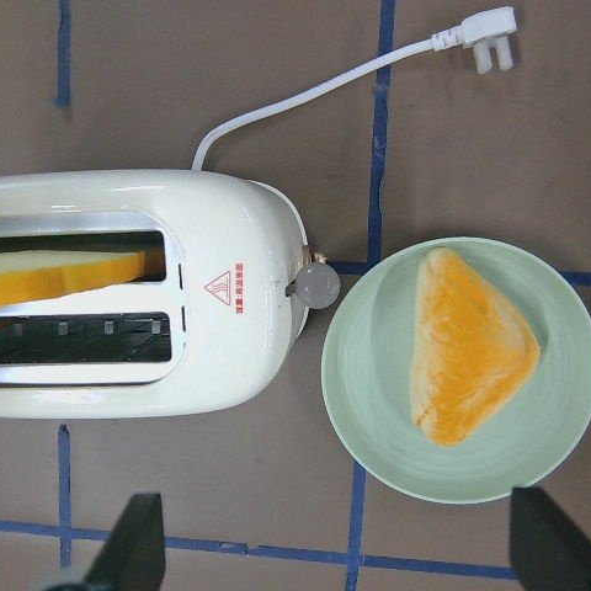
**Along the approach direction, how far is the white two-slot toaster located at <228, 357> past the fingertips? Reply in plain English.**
Moving straight along its axis, the tool tip reaches the level of the white two-slot toaster located at <228, 357> after 13.2 centimetres.

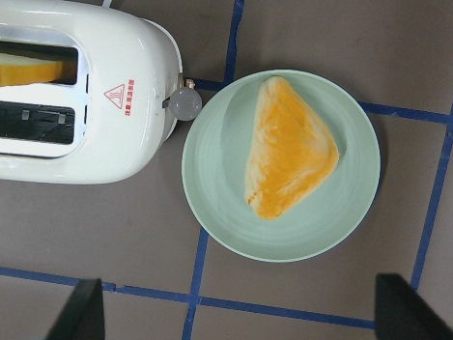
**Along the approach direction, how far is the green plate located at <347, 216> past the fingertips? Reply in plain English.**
Moving straight along its axis, the tool tip reaches the level of the green plate located at <347, 216> after 29.7 centimetres.

